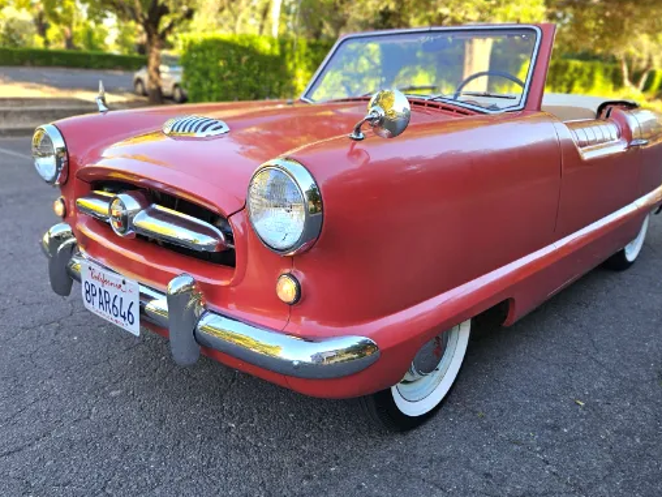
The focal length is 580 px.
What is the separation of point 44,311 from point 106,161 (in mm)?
1307

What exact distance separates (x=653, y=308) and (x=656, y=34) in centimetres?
1249

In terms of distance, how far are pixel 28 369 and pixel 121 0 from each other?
11032 mm

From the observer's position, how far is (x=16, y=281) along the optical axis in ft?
11.5

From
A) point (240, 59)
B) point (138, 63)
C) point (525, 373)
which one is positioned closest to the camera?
point (525, 373)

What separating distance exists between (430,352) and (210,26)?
11.5 metres

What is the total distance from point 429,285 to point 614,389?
3.95 ft

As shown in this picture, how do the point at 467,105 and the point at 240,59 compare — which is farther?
the point at 240,59

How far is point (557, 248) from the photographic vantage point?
262 centimetres

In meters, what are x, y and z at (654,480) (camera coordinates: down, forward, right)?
(0.79, 1.96, 1.11)

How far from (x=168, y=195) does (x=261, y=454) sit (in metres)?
0.97

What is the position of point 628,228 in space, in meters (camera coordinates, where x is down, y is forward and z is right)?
(-0.12, 3.52, 1.84)

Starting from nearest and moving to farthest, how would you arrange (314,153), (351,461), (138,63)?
1. (314,153)
2. (351,461)
3. (138,63)

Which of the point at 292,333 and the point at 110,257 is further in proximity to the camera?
the point at 110,257

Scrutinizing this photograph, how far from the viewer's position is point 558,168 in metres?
2.52

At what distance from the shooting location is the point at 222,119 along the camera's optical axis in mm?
2501

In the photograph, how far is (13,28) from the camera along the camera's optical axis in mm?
36668

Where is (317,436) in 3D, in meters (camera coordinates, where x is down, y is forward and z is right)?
(0.70, 2.18, -0.05)

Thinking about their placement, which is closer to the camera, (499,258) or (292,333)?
(292,333)

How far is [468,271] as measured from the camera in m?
2.09

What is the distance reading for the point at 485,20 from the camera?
29.7ft

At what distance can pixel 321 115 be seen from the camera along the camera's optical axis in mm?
2607

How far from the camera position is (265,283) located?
178 centimetres
